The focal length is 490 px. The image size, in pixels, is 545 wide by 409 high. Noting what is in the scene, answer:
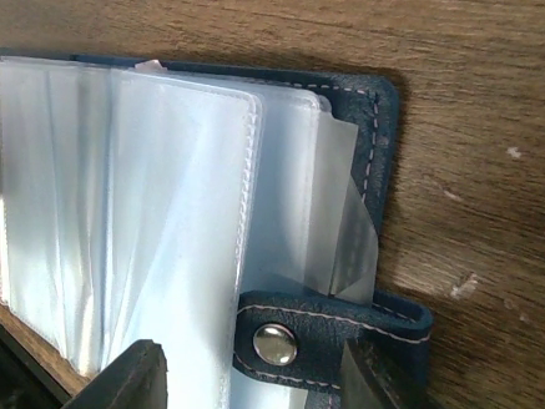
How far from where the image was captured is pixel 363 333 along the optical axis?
3.54 inches

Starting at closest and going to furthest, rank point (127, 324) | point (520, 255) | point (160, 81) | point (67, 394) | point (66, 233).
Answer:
point (520, 255)
point (160, 81)
point (127, 324)
point (66, 233)
point (67, 394)

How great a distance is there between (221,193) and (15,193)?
108 mm

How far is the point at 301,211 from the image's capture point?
0.092 meters

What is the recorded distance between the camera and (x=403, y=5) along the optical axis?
0.290 ft

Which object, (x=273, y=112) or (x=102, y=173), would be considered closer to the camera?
(x=273, y=112)

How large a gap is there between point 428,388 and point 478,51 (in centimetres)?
6.3

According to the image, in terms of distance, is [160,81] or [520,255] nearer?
[520,255]

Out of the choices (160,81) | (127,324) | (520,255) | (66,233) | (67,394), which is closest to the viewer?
(520,255)

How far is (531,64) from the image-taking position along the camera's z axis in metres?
0.078

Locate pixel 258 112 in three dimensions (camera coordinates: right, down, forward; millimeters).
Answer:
(-3, -17, 89)

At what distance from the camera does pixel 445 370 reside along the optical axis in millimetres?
93

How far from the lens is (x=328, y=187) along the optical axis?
0.298 ft

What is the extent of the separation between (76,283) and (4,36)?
0.101m

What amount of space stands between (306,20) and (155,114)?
3.9cm

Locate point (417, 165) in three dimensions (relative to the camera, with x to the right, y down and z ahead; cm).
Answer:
(2.7, -0.7, 9.1)

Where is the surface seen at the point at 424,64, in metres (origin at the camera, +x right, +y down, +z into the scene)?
(0.027, -0.025, 0.088)

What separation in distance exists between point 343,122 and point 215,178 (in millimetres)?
28

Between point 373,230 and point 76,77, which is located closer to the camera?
point 373,230

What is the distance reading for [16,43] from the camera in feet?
0.565

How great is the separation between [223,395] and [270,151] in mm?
53

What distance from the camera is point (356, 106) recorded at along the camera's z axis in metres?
0.091

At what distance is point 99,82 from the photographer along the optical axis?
5.03 inches
